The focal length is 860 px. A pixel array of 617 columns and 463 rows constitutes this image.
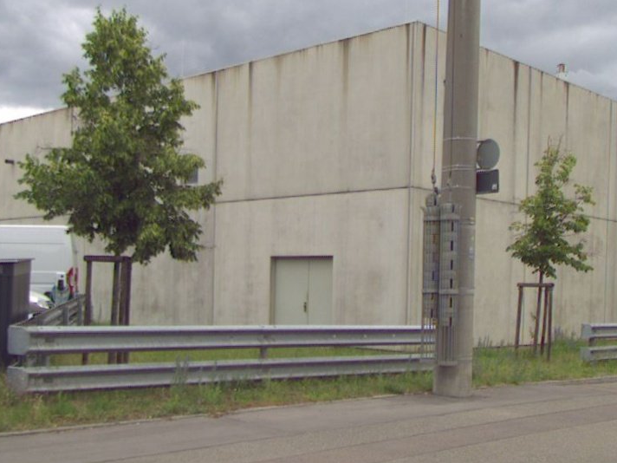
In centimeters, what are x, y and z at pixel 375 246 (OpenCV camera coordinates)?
(158, 36, 2059)

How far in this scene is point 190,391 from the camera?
10.5 metres

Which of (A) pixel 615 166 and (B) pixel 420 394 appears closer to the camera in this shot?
(B) pixel 420 394

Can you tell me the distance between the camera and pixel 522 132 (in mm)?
23567

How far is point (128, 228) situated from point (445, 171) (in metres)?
4.47

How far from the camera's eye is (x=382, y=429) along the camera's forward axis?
29.5 feet

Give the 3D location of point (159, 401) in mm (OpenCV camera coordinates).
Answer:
(-1776, 1922, 9975)

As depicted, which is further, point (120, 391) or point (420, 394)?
point (420, 394)

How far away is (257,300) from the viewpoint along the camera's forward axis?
23180mm

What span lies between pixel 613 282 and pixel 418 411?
64.0ft

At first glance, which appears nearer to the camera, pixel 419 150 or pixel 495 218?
pixel 419 150

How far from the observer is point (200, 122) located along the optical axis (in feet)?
82.5

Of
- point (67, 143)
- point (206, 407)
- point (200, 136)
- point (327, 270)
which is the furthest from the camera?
point (200, 136)

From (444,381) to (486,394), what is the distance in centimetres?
58

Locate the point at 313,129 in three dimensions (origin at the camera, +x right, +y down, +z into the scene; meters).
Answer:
(0.10, -2.47, 22.11)

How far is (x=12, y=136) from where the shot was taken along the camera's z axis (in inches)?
1286

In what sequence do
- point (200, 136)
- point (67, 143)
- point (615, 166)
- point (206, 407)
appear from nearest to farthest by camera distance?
point (206, 407)
point (67, 143)
point (200, 136)
point (615, 166)

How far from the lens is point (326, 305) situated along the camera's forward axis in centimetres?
2182

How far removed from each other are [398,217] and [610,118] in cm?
1082

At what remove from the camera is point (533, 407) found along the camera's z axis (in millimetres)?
10913

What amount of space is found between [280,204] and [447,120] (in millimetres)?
10862

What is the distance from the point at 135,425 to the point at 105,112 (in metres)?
4.00

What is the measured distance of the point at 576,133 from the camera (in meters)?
25.9
